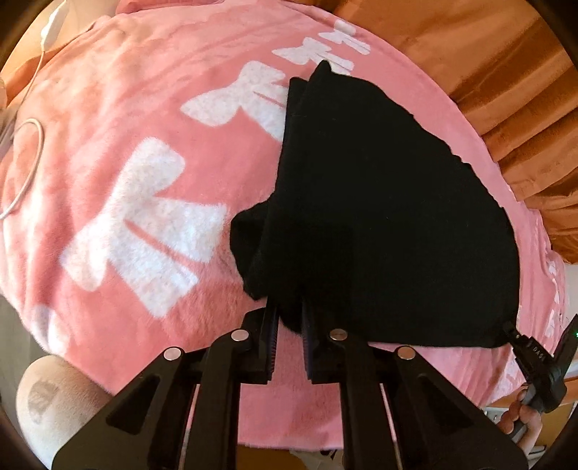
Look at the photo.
Q: Using depth, how far is the pink fleece blanket at (145, 127) from point (430, 126)? A rough figure will do.
A: roughly 36 centimetres
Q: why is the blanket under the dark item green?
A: it's not green, it's pink
Q: Which is further off, the pink fleece blanket at (145, 127) or point (126, 270)?
A: the pink fleece blanket at (145, 127)
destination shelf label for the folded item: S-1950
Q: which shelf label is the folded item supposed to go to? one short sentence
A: it should go to shelf S-1950.
Q: Point (163, 153) is how far from point (297, 356)? A rough figure will do.
A: roughly 16 centimetres
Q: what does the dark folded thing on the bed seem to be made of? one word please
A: fabric
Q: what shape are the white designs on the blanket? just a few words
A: like bows or petals
